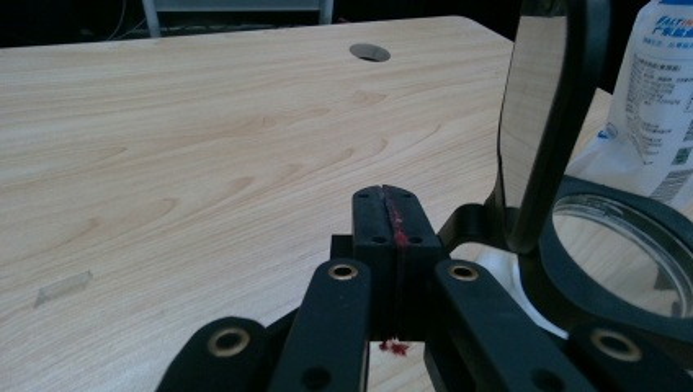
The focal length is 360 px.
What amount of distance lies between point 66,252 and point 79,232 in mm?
13

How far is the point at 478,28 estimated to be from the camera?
543 mm

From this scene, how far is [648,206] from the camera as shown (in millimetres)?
152

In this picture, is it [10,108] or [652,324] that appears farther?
[10,108]

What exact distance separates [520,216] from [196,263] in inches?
6.49

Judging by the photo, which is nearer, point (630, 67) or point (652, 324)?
point (652, 324)

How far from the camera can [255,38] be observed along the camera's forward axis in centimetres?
39.8

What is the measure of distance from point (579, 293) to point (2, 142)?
33.0 cm

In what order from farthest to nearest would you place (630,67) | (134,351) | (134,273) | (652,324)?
(630,67), (134,273), (134,351), (652,324)

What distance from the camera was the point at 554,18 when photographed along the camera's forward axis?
9.5 centimetres

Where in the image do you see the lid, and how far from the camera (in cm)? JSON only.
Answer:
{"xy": [540, 123], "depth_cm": 8.2}

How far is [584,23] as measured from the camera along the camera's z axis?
8.1cm

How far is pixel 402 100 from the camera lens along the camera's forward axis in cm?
35.2

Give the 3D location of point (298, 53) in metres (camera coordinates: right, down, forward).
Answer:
(-0.053, -0.158, 0.389)

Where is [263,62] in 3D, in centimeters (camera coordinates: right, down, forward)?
(-8.5, -13.7, 36.2)

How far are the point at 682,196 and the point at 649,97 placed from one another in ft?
0.314

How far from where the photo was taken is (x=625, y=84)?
0.783 ft

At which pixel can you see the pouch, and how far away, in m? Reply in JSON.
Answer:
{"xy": [662, 98], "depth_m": 0.223}

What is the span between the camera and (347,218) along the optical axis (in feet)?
0.761
